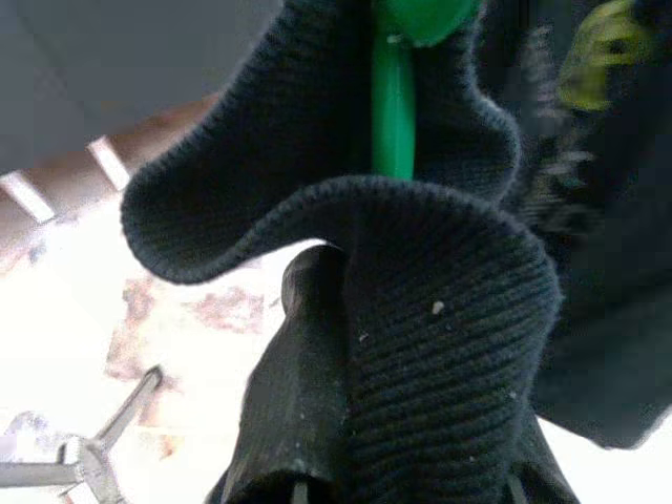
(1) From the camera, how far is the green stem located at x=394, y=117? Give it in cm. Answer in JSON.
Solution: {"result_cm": 6.0}
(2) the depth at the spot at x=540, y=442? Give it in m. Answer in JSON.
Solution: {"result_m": 0.060}
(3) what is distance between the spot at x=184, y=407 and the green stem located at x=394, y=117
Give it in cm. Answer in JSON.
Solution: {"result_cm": 80.0}
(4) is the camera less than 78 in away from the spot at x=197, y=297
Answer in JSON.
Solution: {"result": true}
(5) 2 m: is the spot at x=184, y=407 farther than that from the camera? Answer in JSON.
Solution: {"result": false}
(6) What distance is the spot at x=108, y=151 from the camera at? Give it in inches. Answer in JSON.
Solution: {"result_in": 38.1}
